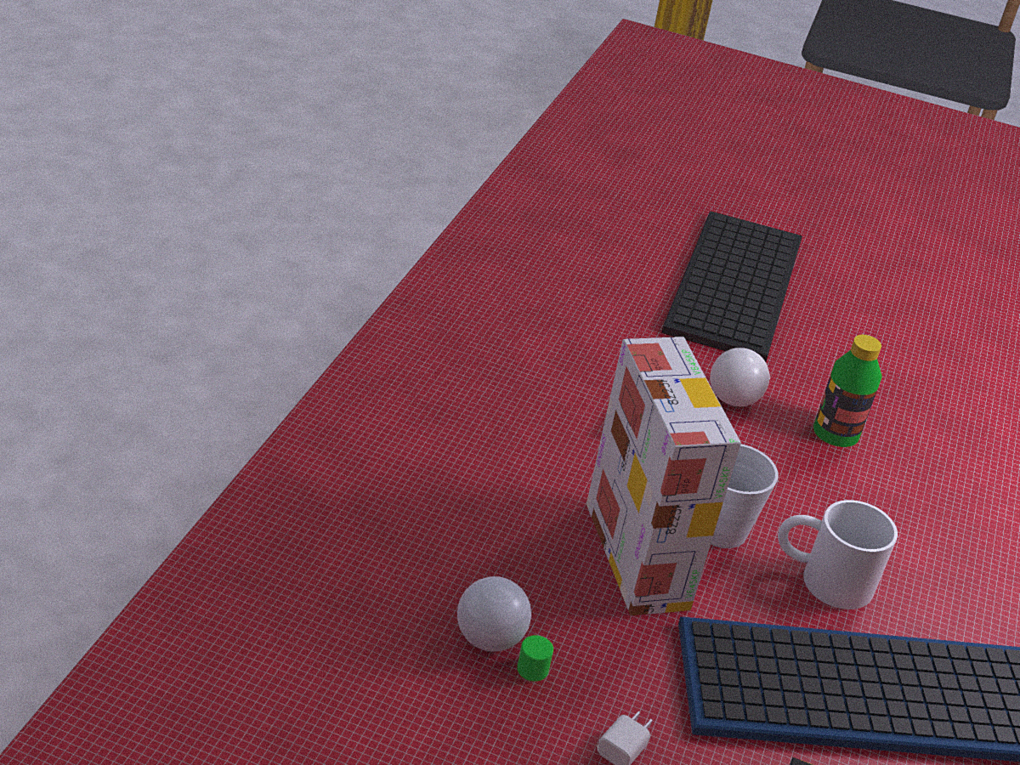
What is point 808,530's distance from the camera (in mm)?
1475

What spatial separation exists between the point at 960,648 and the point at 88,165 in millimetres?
2365

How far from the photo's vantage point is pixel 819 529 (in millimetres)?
1382

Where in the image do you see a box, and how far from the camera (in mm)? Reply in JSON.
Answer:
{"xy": [660, 474], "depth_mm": 1253}

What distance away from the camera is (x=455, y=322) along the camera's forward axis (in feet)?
5.53

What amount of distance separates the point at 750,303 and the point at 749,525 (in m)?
0.43

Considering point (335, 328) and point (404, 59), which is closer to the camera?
point (335, 328)

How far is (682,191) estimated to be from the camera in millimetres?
2008

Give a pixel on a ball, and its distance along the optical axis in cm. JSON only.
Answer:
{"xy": [494, 614], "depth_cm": 124.8}

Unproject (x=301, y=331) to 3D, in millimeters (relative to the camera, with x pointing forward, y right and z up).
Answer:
(2757, -405, 98)

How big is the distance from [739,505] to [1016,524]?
0.35 metres

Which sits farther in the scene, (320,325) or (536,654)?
(320,325)

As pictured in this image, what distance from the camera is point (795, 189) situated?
6.752 feet

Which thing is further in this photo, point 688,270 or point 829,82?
point 829,82

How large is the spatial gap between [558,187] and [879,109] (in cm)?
65.4

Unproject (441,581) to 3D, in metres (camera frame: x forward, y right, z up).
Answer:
(1.350, -0.065, -0.189)

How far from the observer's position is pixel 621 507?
1357 mm

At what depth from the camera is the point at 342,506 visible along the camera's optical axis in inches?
55.66

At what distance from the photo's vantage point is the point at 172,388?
8.443 ft
